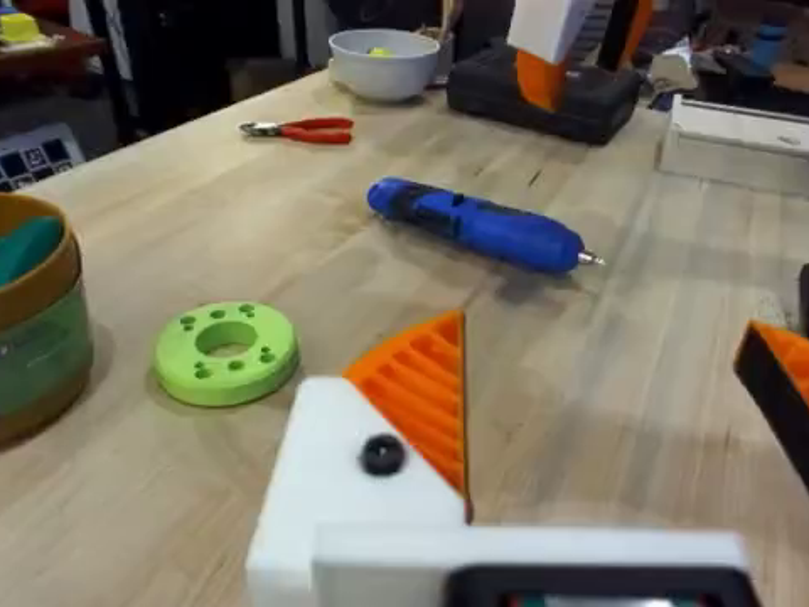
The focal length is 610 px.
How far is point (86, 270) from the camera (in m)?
0.49
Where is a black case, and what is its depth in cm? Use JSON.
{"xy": [592, 115], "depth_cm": 75.8}
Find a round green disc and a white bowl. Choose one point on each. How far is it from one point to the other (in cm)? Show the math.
Round green disc: at (225, 361), depth ≈ 38.2 cm
White bowl: at (383, 78), depth ≈ 80.6 cm
Gap in the image plane ≈ 33.9 cm
Depth gap = 80.6 − 38.2 = 42.4 cm
Distance = √(gap in the image plane² + depth gap²) = √(33.9² + 42.4²) = 54.3 cm
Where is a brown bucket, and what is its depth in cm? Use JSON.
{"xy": [9, 343], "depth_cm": 31.0}
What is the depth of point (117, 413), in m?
0.37
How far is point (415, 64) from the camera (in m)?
0.81
